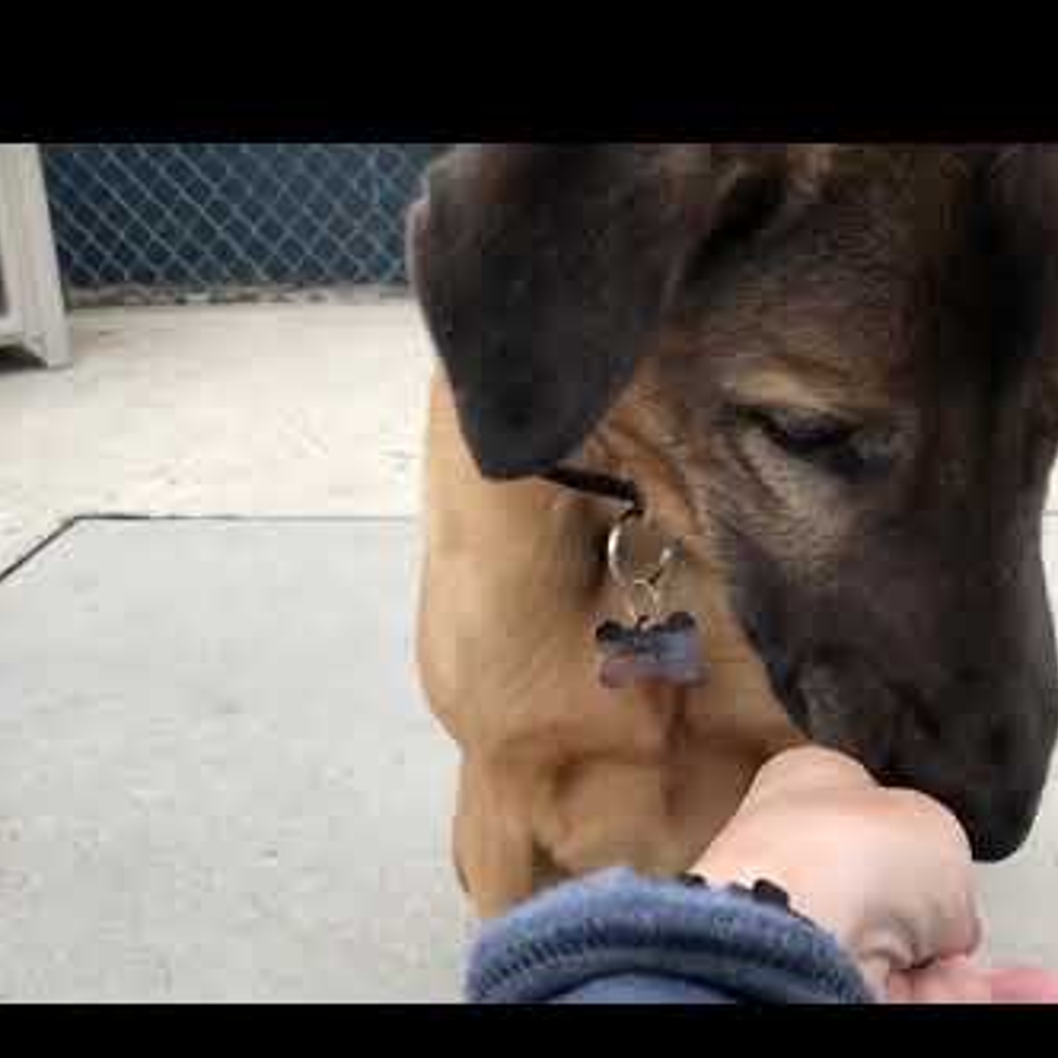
- Which has the lower depth value, pixel (x=798, y=683) or pixel (x=87, y=932)?
1: pixel (x=798, y=683)
2: pixel (x=87, y=932)
- 1: pixel (x=798, y=683)
- Which has the lower depth value, pixel (x=632, y=948) or the bone-shaped dog tag?
1: the bone-shaped dog tag
2: pixel (x=632, y=948)
- 2: pixel (x=632, y=948)
- Give me the range from the camera to pixel (x=1034, y=266).
1: 141 cm
2: 66 cm
- 2: 66 cm
- Distance between the bone-shaped dog tag at (x=651, y=654) and pixel (x=1034, y=266) please
1: 46 cm
2: 10 cm
3: 21 cm
- 3: 21 cm
- Compute the norm of the vector from pixel (x=798, y=683) to pixel (x=632, y=948).
1: 31 cm
2: 14 cm
3: 21 cm
4: 10 cm
- 3: 21 cm
